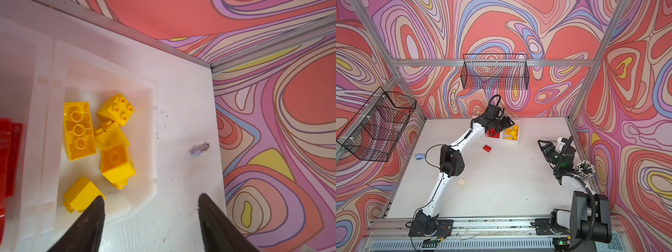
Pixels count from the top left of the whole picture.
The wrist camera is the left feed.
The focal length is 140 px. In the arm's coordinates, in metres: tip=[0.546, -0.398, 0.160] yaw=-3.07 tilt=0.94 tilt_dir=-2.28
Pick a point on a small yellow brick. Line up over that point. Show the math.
Small yellow brick: pixel (81, 194)
Spot straight below the gripper: (85, 176)
Gap right in the image ≈ -0.007 m
Gap up in the image ≈ -0.017 m
Image right, in the arm's axes = (cos(yaw), sin(yaw)) = (cos(-3.07), sin(-3.07)) = (-0.997, -0.072)
Image up, in the arm's axes = (-sin(yaw), cos(yaw)) = (0.072, -0.997)
Move = gap right · image right + gap up · image up = -0.007 · (-0.997, -0.072) + (-0.017) · (0.072, -0.997) = (0.006, 0.017) m
Goal = tip + move = (0.546, -0.398) + (0.006, 0.017) = (0.552, -0.381) m
Distance to move = √(0.006² + 0.017²) = 0.018 m
Already lined up (within 0.02 m)? 0.018 < 0.02, so yes
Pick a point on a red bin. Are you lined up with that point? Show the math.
Red bin: pixel (37, 130)
Spot straight below the gripper: (85, 176)
Gap right in the image ≈ -0.057 m
Gap up in the image ≈ 0.046 m
Image right, in the arm's axes = (cos(yaw), sin(yaw)) = (cos(-3.07), sin(-3.07)) = (-0.997, -0.072)
Image up, in the arm's axes = (-sin(yaw), cos(yaw)) = (0.072, -0.997)
Move = gap right · image right + gap up · image up = -0.057 · (-0.997, -0.072) + 0.046 · (0.072, -0.997) = (0.060, -0.042) m
Goal = tip + move = (0.546, -0.398) + (0.060, -0.042) = (0.606, -0.440) m
Distance to move = √(0.060² + (-0.042)²) = 0.073 m
Lined up (within 0.02 m)? 0.073 ≥ 0.02, so no
